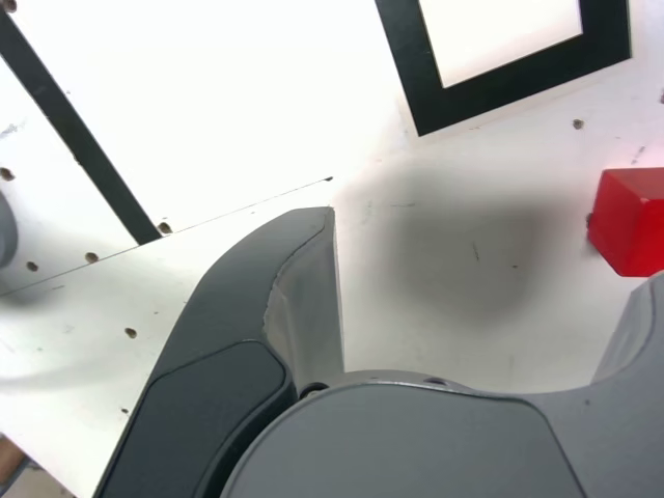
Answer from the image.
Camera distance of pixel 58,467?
43.1 cm
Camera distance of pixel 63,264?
28.3 cm
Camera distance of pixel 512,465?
4.9 cm
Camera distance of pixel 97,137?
23.1 cm
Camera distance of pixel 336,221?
23.9 cm
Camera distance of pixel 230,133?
22.0 cm
